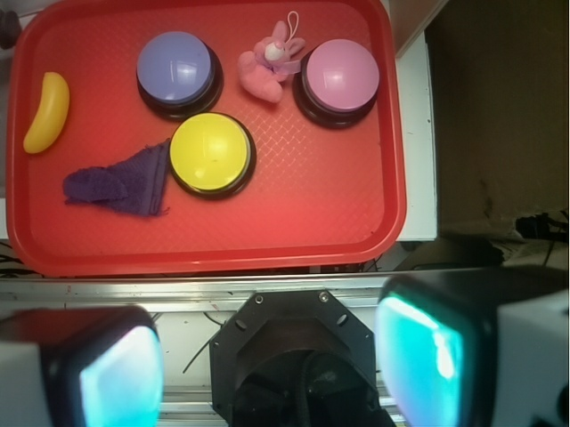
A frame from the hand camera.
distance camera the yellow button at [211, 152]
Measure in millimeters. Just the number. 259
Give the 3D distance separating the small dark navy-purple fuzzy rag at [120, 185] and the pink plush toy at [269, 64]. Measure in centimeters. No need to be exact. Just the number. 18
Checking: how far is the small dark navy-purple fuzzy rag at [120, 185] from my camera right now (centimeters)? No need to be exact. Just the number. 27
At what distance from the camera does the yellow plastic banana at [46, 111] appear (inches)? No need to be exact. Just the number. 11
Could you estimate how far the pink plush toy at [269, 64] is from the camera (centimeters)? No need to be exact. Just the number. 27
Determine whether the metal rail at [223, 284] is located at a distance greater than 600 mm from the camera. no
